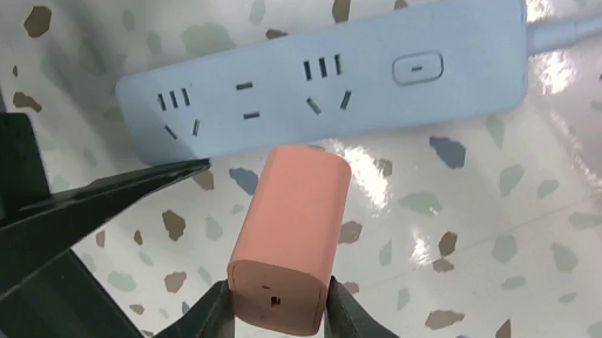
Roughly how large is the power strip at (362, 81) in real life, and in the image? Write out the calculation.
Actual size ≈ 17.0 cm
Endpoints: (133, 135), (528, 42)
Apparent size = √((528 − 133)² + (135 − 42)²) = 406 px
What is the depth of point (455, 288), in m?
0.241
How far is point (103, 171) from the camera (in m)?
0.270
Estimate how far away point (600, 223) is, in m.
0.207
